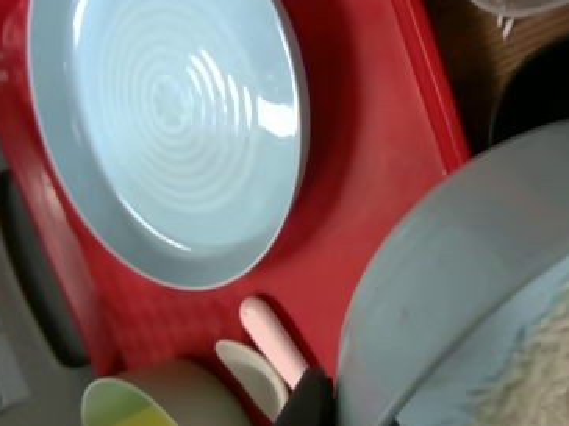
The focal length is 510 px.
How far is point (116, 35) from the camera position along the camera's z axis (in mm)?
261

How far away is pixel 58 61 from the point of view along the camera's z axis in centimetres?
28.6

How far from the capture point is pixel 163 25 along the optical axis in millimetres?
238

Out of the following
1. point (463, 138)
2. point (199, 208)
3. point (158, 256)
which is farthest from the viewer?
point (158, 256)

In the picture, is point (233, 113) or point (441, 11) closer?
point (441, 11)

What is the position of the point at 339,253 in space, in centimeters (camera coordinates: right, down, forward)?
(2.5, 1.8, 22.6)

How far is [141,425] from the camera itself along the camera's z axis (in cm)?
29.0

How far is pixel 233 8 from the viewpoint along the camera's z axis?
20.7 centimetres

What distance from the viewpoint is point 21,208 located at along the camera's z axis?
0.365 metres

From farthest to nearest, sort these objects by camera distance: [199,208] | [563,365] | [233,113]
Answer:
1. [199,208]
2. [233,113]
3. [563,365]

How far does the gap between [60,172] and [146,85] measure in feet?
0.279

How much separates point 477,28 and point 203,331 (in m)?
0.222

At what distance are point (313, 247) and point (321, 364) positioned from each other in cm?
6.3

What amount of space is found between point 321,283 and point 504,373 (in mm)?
143

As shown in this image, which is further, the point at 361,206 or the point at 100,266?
the point at 100,266

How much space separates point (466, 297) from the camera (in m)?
0.065

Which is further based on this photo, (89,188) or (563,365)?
(89,188)

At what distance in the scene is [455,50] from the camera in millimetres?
169

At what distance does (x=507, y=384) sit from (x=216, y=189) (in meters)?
0.180

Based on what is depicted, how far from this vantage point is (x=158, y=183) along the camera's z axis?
0.279 meters

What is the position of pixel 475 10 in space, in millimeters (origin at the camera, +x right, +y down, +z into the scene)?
(64, -68, 161)

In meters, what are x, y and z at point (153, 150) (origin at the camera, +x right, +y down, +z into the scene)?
(-0.067, -0.033, 0.273)
